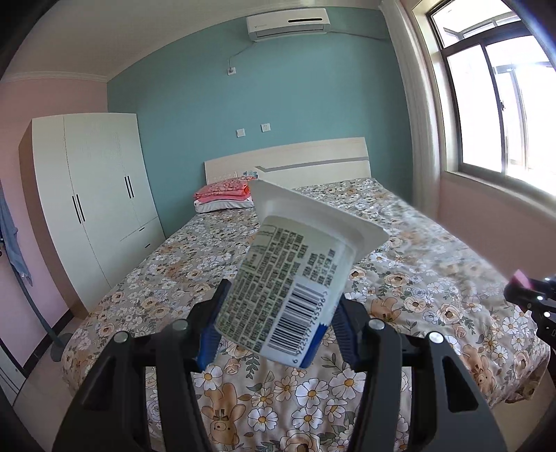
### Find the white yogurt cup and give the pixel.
(295, 282)

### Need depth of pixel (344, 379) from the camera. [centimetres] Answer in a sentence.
It's about 36.7cm away.

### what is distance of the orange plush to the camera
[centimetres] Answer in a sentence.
The camera can't see the orange plush from here.

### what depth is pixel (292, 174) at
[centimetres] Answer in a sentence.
Pixel (292, 174) sits about 215.0cm away.

